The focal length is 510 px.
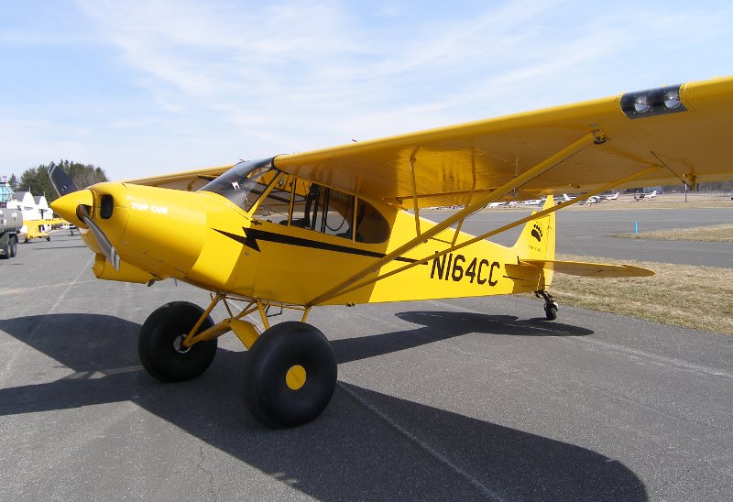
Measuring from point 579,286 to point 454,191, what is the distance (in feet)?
21.8

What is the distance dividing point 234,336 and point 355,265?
269 cm

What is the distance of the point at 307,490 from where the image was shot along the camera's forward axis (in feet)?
10.4

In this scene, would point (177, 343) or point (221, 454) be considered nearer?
point (221, 454)

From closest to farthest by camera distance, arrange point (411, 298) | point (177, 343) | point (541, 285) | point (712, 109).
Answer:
point (712, 109), point (177, 343), point (411, 298), point (541, 285)

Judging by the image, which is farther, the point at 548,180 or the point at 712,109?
the point at 548,180

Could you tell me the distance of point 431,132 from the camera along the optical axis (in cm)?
396

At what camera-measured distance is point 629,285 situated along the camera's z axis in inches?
436

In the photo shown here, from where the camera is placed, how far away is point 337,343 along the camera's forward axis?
6914 mm

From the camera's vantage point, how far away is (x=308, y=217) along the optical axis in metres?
5.19

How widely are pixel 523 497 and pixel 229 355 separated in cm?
420

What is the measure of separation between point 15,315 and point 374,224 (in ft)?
23.2

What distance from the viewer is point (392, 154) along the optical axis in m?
4.48

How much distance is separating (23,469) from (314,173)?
3.33m

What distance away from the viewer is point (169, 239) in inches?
159

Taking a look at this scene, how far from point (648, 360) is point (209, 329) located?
4.99 m

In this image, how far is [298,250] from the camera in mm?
5047

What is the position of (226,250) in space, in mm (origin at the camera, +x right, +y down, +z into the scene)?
(-1226, -4, 4445)

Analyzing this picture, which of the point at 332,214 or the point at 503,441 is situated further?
the point at 332,214

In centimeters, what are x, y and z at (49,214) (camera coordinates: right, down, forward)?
(-4516, -515, 7206)

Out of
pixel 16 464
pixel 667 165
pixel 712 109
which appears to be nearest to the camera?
pixel 712 109

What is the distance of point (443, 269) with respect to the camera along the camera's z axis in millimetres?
6902

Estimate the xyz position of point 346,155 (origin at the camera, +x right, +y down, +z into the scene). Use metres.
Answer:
(-0.17, -0.85, 4.48)
